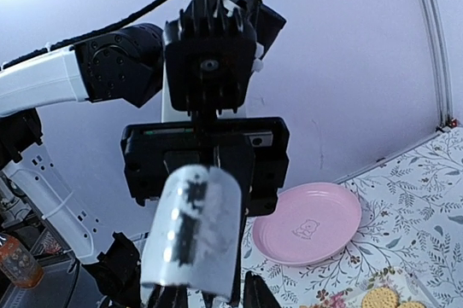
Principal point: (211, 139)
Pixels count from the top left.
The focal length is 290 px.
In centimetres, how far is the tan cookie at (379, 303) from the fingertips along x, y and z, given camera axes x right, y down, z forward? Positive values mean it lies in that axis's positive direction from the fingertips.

(21.2, 15.6, 19.2)

